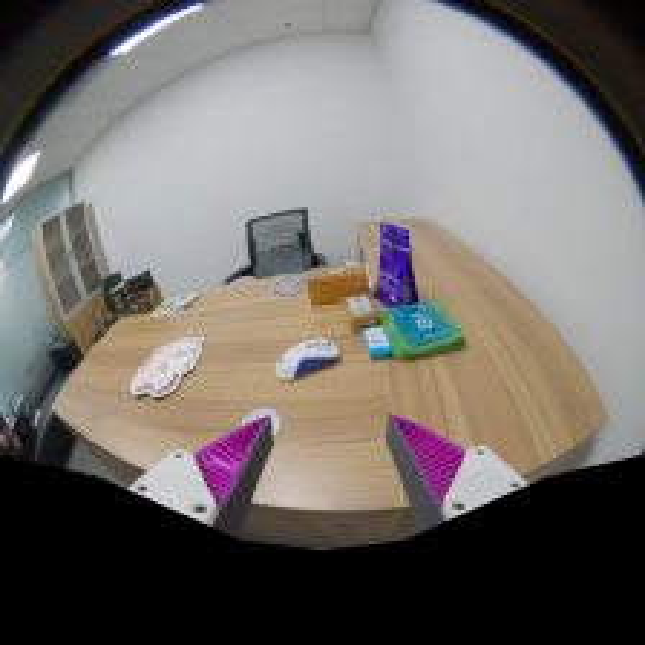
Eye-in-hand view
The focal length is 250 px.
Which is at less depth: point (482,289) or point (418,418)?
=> point (418,418)
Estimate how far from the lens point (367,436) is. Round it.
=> around 30 cm
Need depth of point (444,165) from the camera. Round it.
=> around 90 cm
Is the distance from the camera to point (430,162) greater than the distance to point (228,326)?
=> yes
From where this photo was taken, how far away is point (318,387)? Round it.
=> around 40 cm
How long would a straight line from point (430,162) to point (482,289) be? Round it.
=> around 97 cm
